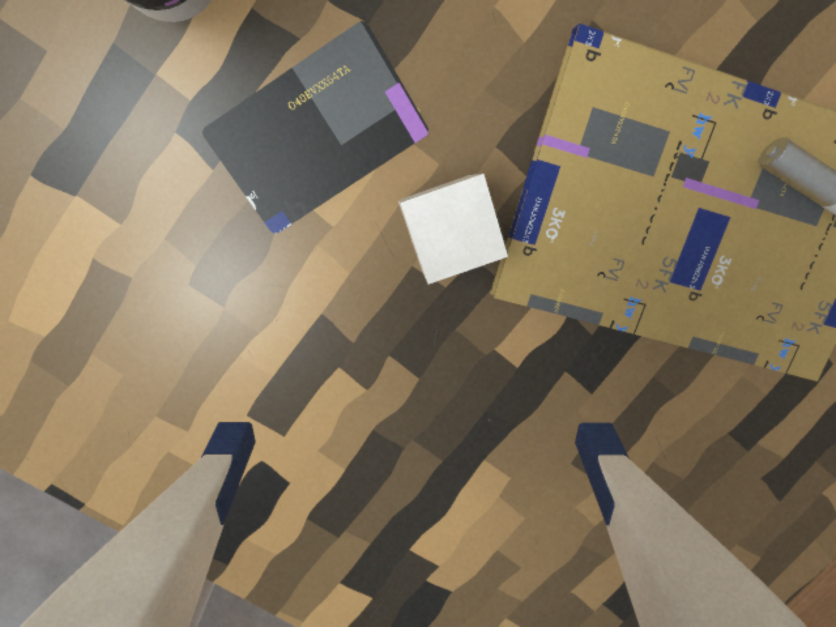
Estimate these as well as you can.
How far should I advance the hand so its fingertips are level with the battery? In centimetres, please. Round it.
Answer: 12
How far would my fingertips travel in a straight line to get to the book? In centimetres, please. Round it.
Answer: 18
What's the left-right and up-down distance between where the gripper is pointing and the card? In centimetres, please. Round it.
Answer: 4 left, then 5 up
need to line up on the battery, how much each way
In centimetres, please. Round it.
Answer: 17 right, then 4 up
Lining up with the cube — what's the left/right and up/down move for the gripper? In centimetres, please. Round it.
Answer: 2 right, then 2 up
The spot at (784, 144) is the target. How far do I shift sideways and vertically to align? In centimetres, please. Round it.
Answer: 16 right, then 5 up
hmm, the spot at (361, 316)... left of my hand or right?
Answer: left
